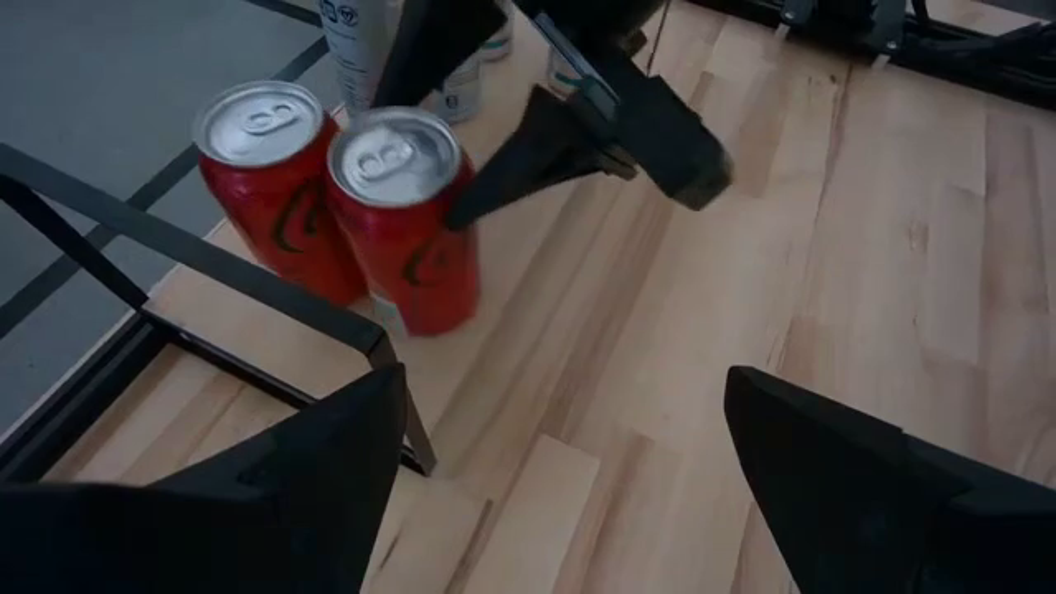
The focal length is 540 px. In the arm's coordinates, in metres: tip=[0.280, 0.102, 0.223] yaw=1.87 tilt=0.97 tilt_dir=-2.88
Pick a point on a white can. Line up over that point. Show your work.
White can: pixel (368, 42)
Going straight down, the gripper lands at: (529, 577)
Error right in the picture ≈ -0.093 m
Error up in the picture ≈ 0.221 m
Picture right, in the arm's axes = (cos(yaw), sin(yaw)) = (cos(1.87), sin(1.87)) = (-0.295, 0.956)
Picture up, in the arm's axes = (-sin(yaw), cos(yaw)) = (-0.956, -0.295)
Move = error right × picture right + error up × picture up = -0.093 × (-0.295, 0.956) + 0.221 × (-0.956, -0.295) = (-0.184, -0.154) m
Goal = tip + move = (0.280, 0.102) + (-0.184, -0.154) = (0.096, -0.052) m
Distance to move = √((-0.184)² + (-0.154)²) = 0.240 m
Lined up before the move (within 0.02 m)? 0.240 ≥ 0.02, so no
